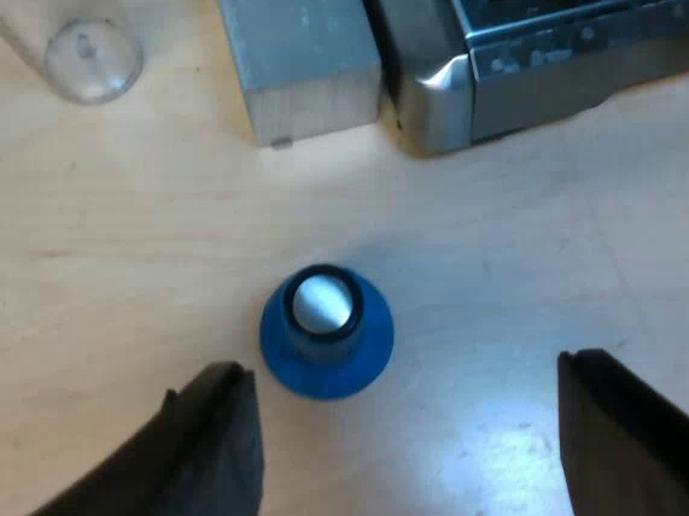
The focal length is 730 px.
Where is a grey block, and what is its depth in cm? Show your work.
Pixel: (296, 30)
Edges: (231, 46), (363, 11)
Size in pixels = sqrt((363 - 231)^2 + (46 - 11)^2) = 137 px
Real size ≈ 4.9 cm
Distance = focal length * real size / size in pixels = 730 * 4.9 / 137 = 26.1 cm
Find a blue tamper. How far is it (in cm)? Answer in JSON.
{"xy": [325, 332], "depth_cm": 21.5}
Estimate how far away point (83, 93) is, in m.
0.296
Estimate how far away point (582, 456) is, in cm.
11.5
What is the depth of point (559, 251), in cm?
30.0
